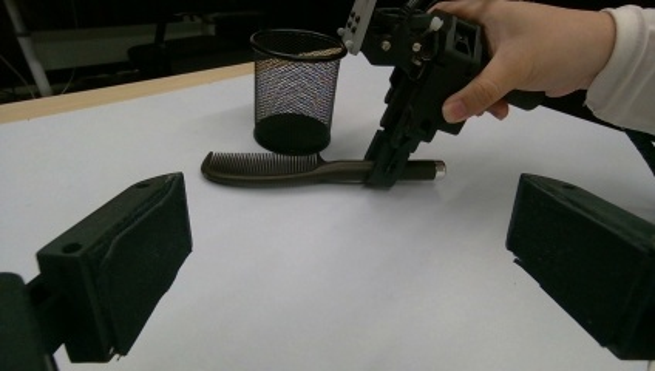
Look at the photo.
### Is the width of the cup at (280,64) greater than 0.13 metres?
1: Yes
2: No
2: No

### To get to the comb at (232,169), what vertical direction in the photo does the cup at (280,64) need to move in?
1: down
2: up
1: down

